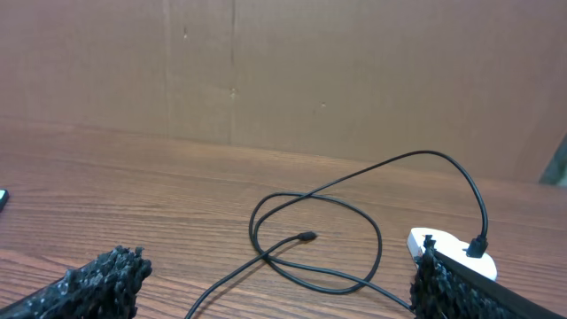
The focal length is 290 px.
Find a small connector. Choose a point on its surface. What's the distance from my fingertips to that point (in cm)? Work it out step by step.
Where the fingertips would meet: at (280, 263), depth ≈ 9.5 cm
Small connector: at (479, 244), depth ≈ 28.3 cm
Ahead = object depth − fingertip depth = 28.3 − 9.5 = 18.8 cm
Right of the fingertips ≈ 19.8 cm
Down from the fingertips ≈ 5.1 cm
Straight-line distance = √(ahead² + right² + down²) = √(18.8² + 19.8² + 5.1²) = 27.8 cm
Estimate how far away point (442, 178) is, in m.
0.578
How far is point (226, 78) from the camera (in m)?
0.599
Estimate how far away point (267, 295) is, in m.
0.300
